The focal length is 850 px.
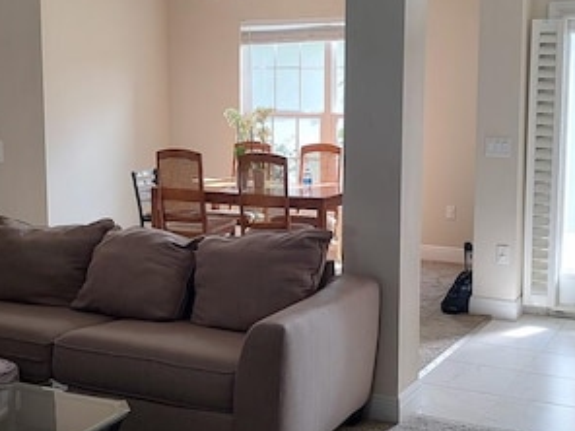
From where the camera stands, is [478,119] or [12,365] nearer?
[12,365]

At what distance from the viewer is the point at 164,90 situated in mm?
7726

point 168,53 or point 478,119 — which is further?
point 168,53

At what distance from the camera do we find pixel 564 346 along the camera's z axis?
4.54 meters

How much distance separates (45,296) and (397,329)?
59.8 inches

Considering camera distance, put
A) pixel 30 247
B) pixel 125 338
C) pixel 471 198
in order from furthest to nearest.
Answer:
pixel 471 198, pixel 30 247, pixel 125 338

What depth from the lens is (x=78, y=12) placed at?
262 inches

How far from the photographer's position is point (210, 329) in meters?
3.28

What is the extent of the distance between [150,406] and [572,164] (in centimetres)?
309

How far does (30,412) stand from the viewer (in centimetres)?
255

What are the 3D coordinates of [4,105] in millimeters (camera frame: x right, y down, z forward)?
(-1398, -544, 4205)

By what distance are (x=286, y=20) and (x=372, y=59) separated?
4.00 meters

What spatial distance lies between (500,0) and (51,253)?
2910 mm

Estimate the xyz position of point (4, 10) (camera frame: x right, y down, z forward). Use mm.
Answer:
(-1390, -1009, 4173)

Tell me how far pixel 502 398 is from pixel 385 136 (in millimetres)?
1330

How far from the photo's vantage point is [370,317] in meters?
3.29

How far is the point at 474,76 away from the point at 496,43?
1647mm

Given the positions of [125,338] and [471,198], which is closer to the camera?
[125,338]

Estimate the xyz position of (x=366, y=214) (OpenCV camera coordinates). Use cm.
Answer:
(31, 0, 338)

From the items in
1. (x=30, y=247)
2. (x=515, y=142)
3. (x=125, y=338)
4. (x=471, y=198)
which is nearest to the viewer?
(x=125, y=338)

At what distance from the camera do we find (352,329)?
3141 millimetres

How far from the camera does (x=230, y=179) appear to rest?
6999mm

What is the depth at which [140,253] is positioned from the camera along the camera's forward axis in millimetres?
3520
